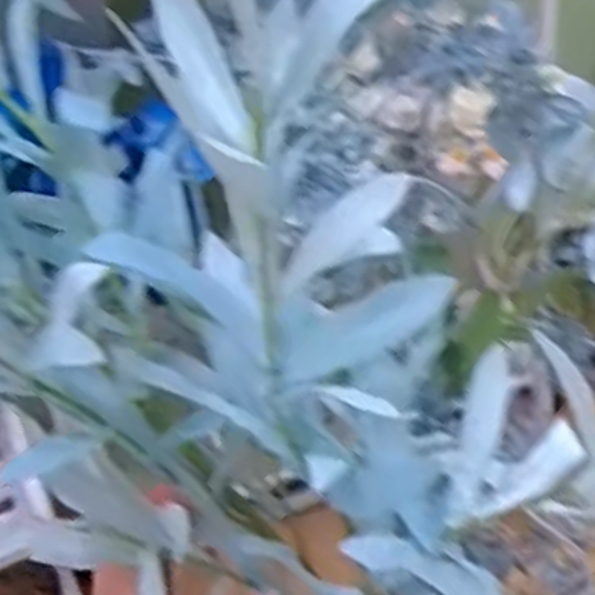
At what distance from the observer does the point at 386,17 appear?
45.3 cm

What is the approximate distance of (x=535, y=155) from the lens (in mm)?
528

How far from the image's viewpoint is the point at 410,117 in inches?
19.69

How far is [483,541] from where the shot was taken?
1.525 feet

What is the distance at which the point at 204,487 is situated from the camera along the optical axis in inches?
17.23

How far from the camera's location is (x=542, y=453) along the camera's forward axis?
36.6 centimetres

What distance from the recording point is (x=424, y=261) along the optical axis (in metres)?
0.530
